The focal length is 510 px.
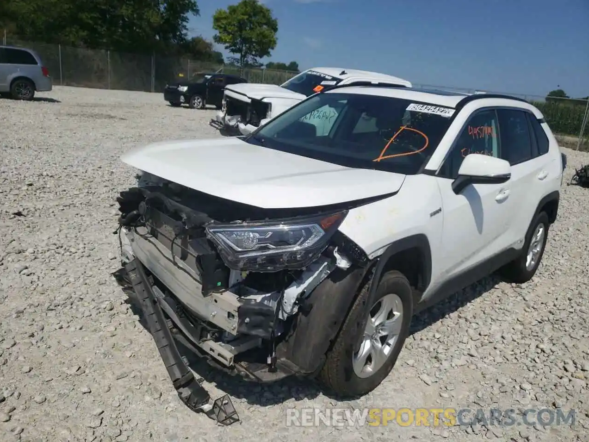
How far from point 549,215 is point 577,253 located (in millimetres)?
1568

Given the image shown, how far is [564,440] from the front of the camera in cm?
313

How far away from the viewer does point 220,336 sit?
2836mm

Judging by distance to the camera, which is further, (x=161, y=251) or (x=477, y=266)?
(x=477, y=266)

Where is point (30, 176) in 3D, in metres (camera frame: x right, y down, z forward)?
(-3.86, -0.66, 7.47)

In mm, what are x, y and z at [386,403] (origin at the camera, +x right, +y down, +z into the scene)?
(591, 1176, 3295)

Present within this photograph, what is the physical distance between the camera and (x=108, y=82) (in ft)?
109

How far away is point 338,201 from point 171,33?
133ft

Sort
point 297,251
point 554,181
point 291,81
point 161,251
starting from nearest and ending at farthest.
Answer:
1. point 297,251
2. point 161,251
3. point 554,181
4. point 291,81

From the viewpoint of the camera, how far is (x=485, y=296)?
16.6 ft

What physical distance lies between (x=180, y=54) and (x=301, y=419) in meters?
41.5

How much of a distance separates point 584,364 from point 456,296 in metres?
1.30

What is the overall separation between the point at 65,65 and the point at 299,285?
33.7 metres

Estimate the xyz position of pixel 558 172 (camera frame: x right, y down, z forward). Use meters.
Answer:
(2.78, -0.51, 5.39)

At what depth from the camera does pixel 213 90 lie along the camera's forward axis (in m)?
22.7

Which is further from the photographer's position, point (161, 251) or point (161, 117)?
point (161, 117)

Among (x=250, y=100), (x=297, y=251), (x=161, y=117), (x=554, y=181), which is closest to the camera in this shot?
(x=297, y=251)

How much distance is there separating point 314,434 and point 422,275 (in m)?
1.24

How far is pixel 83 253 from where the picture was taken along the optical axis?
16.4ft

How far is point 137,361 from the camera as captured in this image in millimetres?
3446

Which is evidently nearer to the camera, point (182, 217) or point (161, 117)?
point (182, 217)

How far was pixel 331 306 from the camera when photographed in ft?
8.93

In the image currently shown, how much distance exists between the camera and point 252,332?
2.63 m
